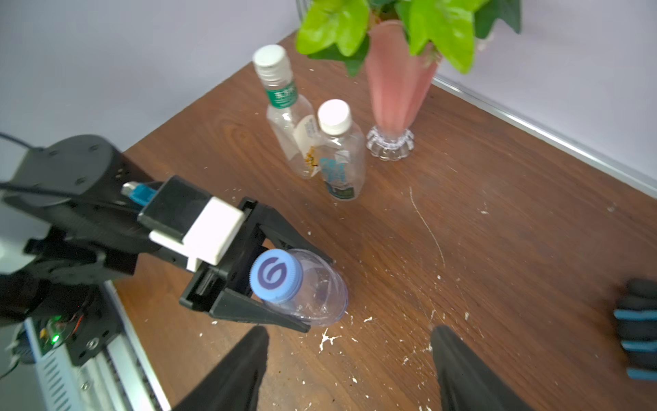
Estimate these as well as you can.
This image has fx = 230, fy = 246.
Operator: What's the actual width across the blue cap at (277, 271)? [centimetres]
Robot: 3.7 centimetres
Operator: Am I right that the white cap at (334, 113) is wider than 2 centimetres? Reply YES or NO.
Robot: YES
Operator: Could you work out the distance between the white cap at (334, 113) and the blue cap at (277, 271)? [centimetres]
Robot: 20.6 centimetres
Operator: Find the distance between the white cap at (334, 113) and the camera. [centimetres]
Robot: 29.3 centimetres
